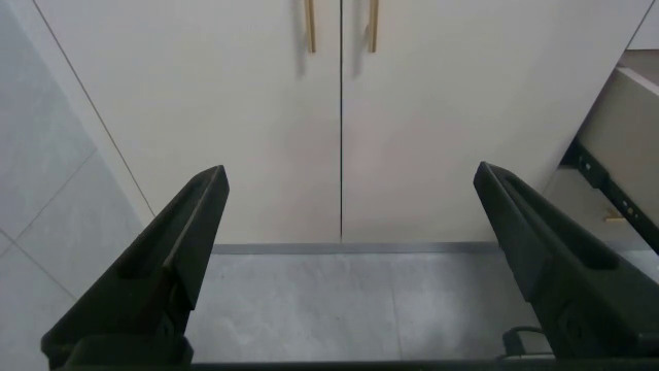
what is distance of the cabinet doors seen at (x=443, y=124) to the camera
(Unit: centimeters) The cabinet doors seen at (x=443, y=124) sits about 54.3 centimeters away.
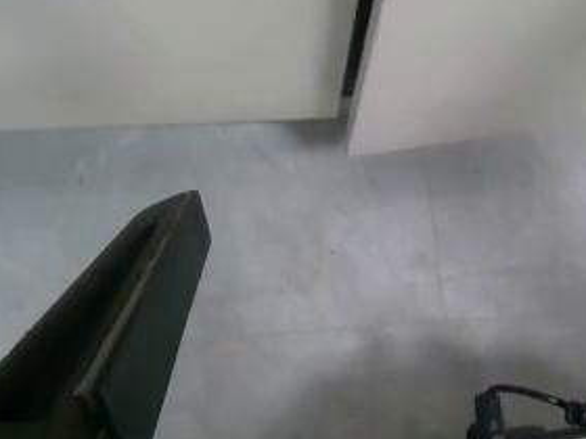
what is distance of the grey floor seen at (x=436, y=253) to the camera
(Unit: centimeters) The grey floor seen at (x=436, y=253) sits about 82.5 centimeters away.
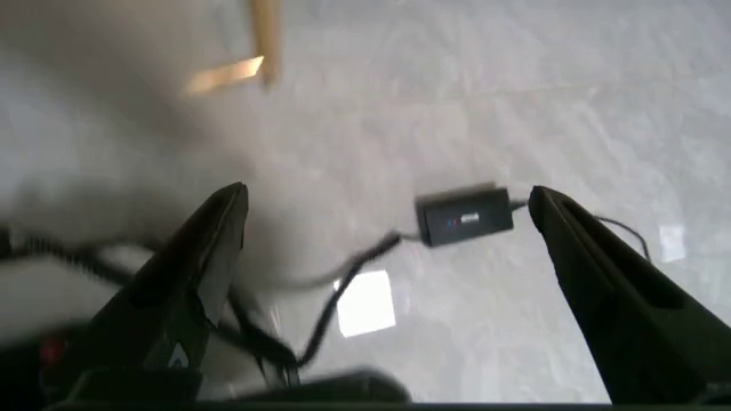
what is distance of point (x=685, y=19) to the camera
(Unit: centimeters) Point (x=685, y=19) sits about 94.2 centimeters away.
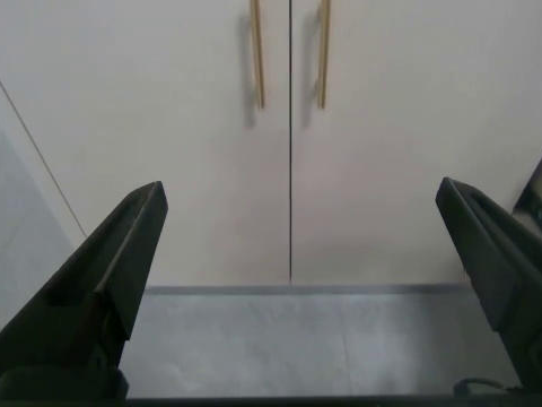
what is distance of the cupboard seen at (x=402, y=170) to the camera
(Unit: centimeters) The cupboard seen at (x=402, y=170) sits about 58.7 centimeters away.
